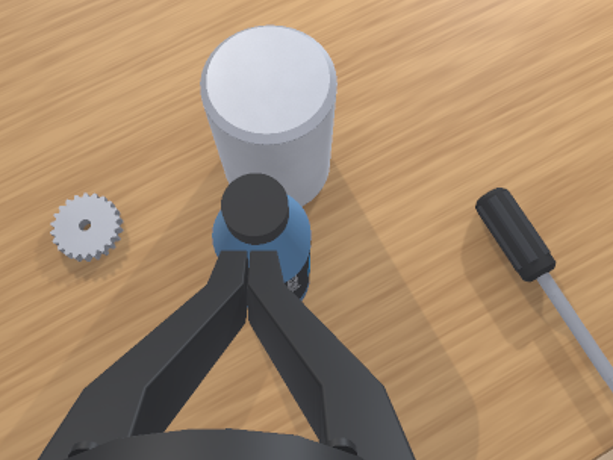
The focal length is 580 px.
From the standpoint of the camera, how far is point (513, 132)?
16.66 inches

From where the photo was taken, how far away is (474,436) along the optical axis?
0.357 m

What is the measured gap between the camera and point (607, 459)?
0.936 meters

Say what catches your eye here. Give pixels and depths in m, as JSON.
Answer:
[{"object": "screwdriver", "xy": [536, 268], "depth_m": 0.367}, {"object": "can", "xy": [273, 108], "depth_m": 0.305}, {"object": "bottle", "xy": [265, 226], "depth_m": 0.254}, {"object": "gear", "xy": [76, 223], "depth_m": 0.391}]

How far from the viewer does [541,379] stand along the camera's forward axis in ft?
1.208

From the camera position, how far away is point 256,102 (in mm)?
306

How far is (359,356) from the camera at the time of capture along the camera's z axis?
1.221ft

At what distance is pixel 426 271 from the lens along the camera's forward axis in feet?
1.280

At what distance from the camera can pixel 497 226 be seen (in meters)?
0.381

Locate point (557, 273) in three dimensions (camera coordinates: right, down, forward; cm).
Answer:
(16.7, 2.9, 39.0)

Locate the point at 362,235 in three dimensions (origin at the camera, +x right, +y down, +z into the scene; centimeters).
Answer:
(3.8, 0.4, 39.8)
